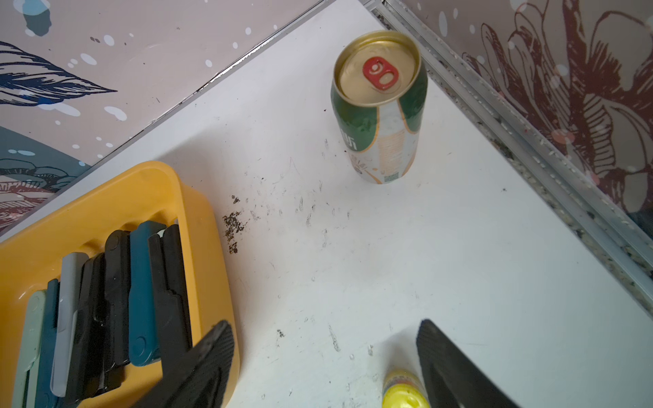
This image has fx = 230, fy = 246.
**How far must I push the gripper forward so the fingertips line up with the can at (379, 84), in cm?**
About 9.3 centimeters

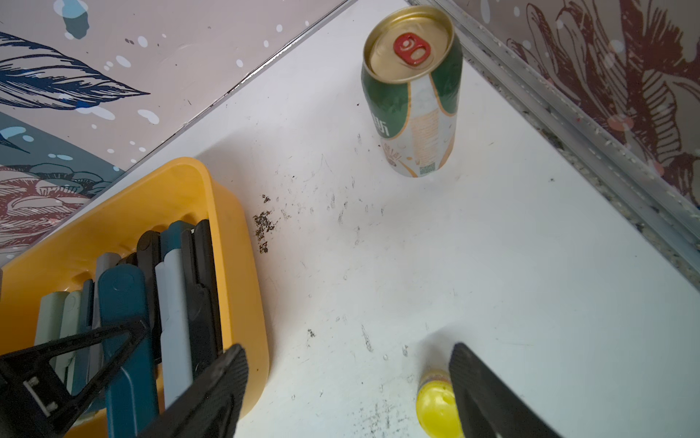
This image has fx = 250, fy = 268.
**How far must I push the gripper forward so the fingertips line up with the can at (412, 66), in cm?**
About 10.4 centimeters

